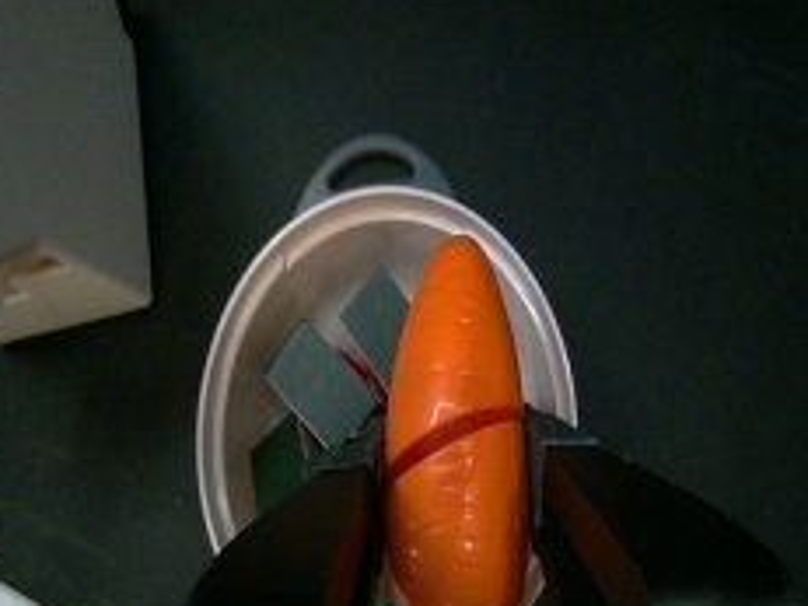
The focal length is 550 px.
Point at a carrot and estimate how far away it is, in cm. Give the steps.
Position in the image: (456, 443)
Opposite edges: (390, 467), (522, 467)
Size in the image = 522 − 390 = 132 px
Physical size ≈ 2.9 cm
Distance from the camera = focal length × physical size ÷ size in the image = 550 × 2.9 ÷ 132 = 12.1 cm
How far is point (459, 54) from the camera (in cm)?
21.7
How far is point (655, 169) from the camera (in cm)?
20.4
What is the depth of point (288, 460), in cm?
18.9
